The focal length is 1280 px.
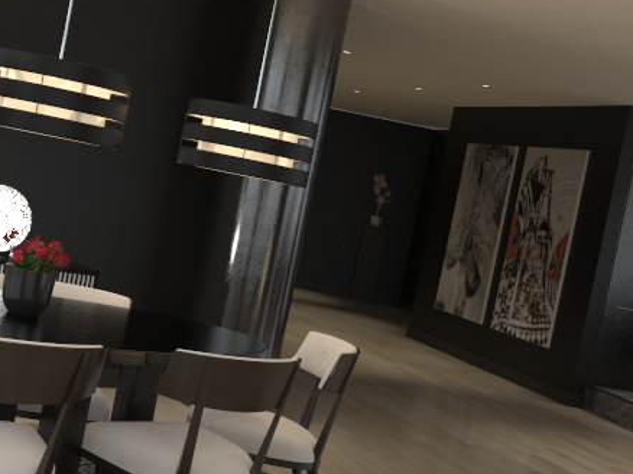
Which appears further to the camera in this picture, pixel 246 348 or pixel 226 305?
pixel 226 305

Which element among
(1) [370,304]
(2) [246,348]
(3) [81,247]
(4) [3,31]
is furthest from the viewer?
(1) [370,304]

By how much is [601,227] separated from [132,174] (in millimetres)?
5242

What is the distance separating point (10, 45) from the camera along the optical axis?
703 centimetres

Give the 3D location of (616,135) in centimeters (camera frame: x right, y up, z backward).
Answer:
(269, 91, -1145)

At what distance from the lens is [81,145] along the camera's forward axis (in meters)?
7.41

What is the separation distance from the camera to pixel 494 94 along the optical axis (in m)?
12.7

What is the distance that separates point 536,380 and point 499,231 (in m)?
1.86

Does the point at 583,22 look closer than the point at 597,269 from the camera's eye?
Yes

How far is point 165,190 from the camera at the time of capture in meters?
7.83

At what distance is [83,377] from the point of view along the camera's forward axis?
3.93 meters

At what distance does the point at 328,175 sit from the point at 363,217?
816mm

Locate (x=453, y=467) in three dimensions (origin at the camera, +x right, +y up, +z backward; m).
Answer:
(0.80, -1.35, -7.44)

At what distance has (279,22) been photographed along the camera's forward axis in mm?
7539

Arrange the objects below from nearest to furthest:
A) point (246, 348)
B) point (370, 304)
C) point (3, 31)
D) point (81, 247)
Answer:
1. point (246, 348)
2. point (3, 31)
3. point (81, 247)
4. point (370, 304)

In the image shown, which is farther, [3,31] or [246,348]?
[3,31]

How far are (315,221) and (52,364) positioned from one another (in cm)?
1536

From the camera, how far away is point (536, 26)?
8.18 meters

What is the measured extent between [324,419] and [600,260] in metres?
4.15

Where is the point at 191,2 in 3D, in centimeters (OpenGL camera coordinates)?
(-76, 143, -775)

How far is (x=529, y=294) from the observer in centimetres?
1233

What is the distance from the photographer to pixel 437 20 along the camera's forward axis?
8.76m

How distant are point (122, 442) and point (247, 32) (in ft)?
13.5
